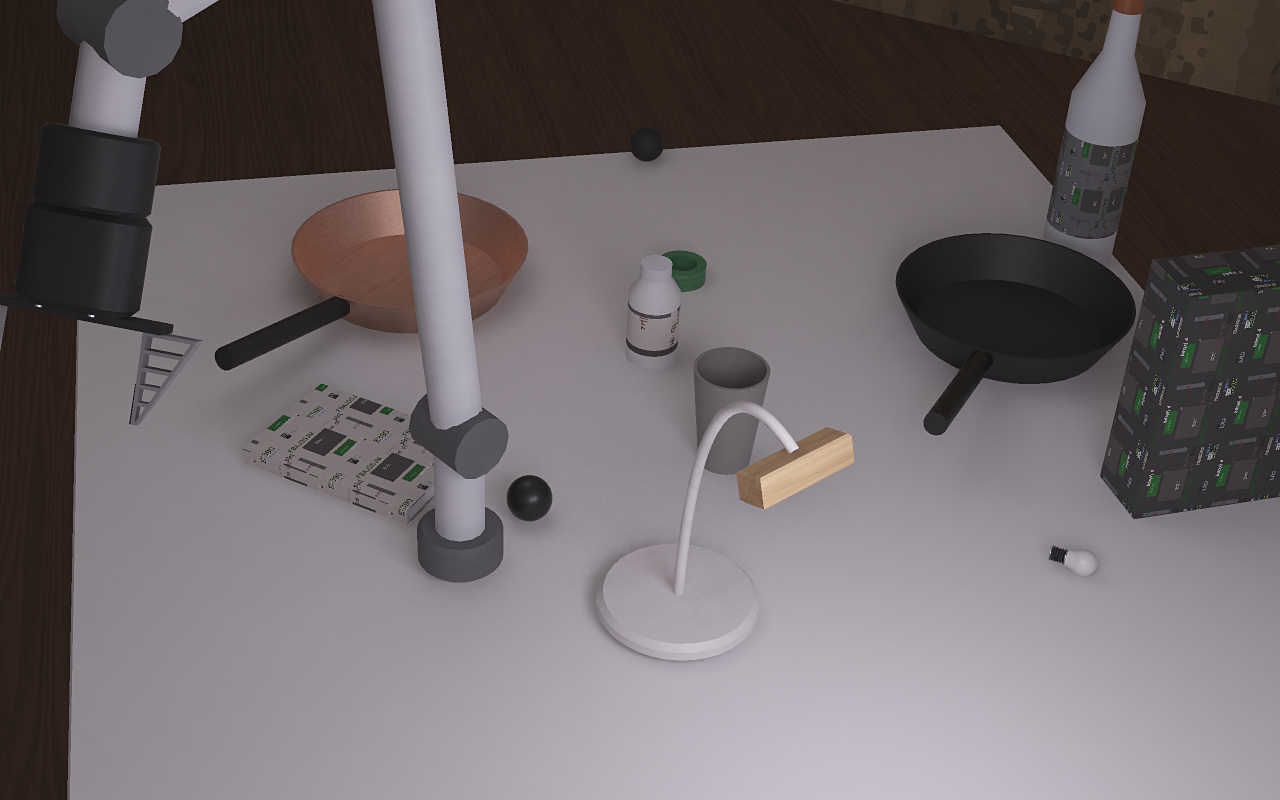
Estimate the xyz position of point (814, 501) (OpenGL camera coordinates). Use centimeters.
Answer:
(15.4, -9.0, -159.9)

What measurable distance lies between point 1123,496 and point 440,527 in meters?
0.608

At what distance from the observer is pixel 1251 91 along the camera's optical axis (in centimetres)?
400.4

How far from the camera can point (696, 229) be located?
1.984 meters

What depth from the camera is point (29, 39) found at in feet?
13.049

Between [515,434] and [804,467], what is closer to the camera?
[804,467]

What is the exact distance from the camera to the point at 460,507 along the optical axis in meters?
1.457

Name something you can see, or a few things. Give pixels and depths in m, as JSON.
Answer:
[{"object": "cup", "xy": [721, 388], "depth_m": 1.560}, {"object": "pan", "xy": [1010, 312], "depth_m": 1.865}]

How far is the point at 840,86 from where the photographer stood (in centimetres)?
396.9

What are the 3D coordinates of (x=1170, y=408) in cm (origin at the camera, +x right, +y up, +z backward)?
(44.9, -0.7, -153.0)

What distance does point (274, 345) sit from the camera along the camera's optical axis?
5.470ft

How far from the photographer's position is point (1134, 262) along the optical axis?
11.149ft

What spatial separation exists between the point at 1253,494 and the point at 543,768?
2.339ft

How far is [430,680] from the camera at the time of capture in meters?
1.394

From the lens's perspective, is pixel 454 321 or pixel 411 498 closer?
pixel 454 321

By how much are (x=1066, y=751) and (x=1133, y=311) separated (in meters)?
0.586

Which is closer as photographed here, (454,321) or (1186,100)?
(454,321)

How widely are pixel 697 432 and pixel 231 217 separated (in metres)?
0.642
